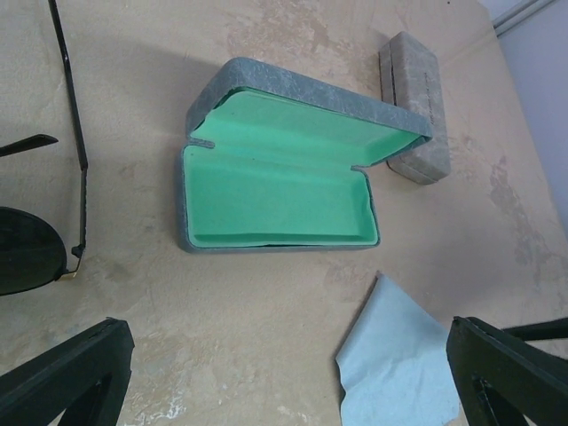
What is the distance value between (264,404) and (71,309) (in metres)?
0.120

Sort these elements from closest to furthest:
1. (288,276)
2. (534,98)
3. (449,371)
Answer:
(288,276), (449,371), (534,98)

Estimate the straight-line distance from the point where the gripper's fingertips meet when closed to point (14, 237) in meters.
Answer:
0.110

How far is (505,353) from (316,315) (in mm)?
181

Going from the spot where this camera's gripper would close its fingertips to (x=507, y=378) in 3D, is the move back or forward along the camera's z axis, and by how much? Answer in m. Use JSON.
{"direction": "back", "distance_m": 0.025}

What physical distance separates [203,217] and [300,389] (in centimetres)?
12.5

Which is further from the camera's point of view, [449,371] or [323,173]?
[449,371]

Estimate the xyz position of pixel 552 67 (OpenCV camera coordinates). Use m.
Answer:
(0.522, -0.287, 0.670)

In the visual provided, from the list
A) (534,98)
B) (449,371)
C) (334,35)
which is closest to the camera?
(449,371)

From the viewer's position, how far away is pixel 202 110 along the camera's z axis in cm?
18.0

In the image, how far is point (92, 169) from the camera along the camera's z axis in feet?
0.612

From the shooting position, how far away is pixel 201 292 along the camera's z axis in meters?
0.202

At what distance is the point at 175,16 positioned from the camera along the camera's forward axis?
0.808 feet

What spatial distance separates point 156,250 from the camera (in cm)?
19.4

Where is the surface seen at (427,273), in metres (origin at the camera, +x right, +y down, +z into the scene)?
(0.137, 0.057, 0.333)

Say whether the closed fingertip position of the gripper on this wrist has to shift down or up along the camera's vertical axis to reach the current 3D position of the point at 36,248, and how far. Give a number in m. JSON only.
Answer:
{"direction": "up", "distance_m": 0.020}

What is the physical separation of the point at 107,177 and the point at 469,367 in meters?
0.187

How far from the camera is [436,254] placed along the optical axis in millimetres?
351

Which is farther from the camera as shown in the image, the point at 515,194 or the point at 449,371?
the point at 515,194

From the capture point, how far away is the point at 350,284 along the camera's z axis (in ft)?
0.891

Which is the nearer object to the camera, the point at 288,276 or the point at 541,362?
the point at 541,362

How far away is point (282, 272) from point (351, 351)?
0.080 meters

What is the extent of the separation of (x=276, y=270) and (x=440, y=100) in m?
0.279

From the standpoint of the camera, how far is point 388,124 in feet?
0.699

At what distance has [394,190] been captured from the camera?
13.39 inches

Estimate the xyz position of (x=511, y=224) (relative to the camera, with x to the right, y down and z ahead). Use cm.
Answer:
(31.6, 1.4, 47.9)

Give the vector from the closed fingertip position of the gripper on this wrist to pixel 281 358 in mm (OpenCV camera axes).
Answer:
(-4, 58, 124)
